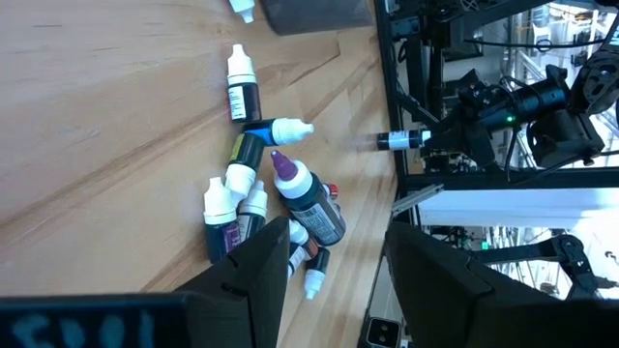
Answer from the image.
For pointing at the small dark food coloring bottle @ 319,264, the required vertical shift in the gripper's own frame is down.
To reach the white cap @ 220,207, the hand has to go left.
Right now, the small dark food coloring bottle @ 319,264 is 13.4 cm from the gripper tips.
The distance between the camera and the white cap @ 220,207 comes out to 14.5 cm.
